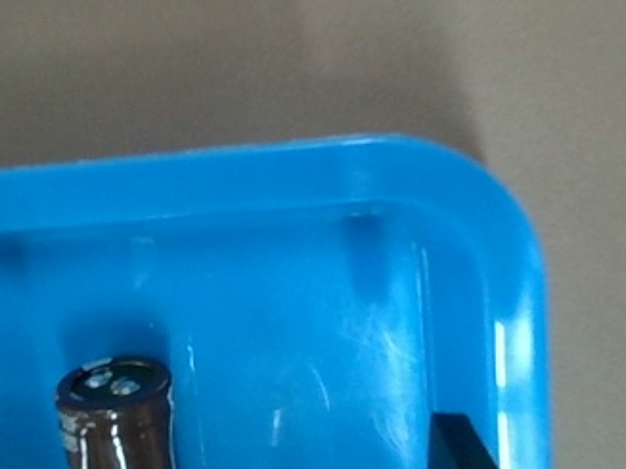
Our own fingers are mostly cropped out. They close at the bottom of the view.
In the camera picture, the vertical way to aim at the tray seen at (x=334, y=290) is up.
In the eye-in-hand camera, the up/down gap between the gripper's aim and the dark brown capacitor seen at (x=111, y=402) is 0.2 inches up.
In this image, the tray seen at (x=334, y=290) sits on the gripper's right.
